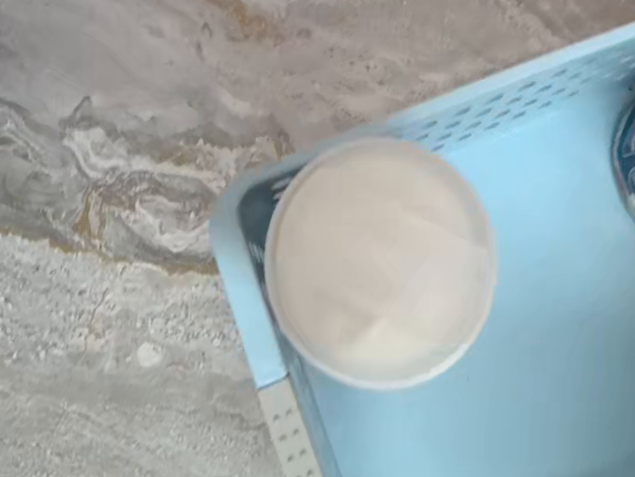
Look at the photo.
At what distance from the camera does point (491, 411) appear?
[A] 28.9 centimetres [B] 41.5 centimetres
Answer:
[A] 28.9 centimetres
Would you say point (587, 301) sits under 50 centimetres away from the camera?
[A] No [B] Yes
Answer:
[B] Yes
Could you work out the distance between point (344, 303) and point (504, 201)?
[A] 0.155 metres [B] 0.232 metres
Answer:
[A] 0.155 metres
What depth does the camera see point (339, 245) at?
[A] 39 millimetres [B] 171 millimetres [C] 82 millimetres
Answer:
[B] 171 millimetres
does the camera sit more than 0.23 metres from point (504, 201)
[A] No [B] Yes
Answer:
[B] Yes
